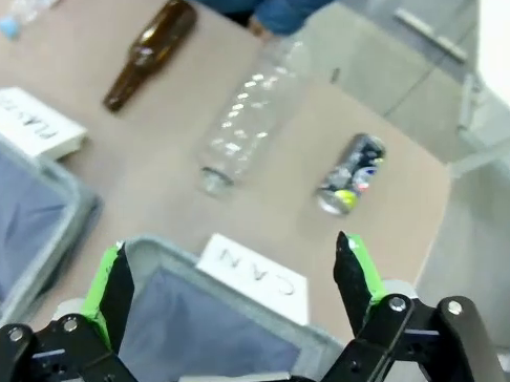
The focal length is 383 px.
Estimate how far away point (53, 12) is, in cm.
53.7
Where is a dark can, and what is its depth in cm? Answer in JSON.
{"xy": [352, 173], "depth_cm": 48.1}
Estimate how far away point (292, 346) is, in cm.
44.0
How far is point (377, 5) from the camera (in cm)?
175.9
